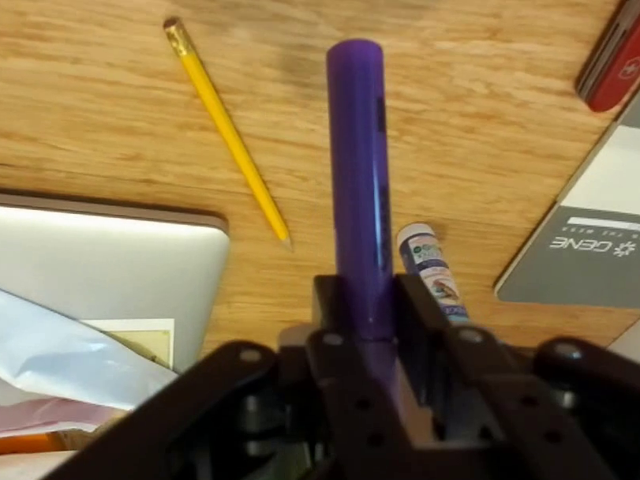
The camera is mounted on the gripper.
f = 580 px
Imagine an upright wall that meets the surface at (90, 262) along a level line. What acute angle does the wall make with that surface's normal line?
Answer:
~2 deg
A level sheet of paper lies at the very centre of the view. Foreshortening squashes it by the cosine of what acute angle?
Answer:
~47 deg
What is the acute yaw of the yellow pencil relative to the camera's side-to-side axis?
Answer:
~64 deg
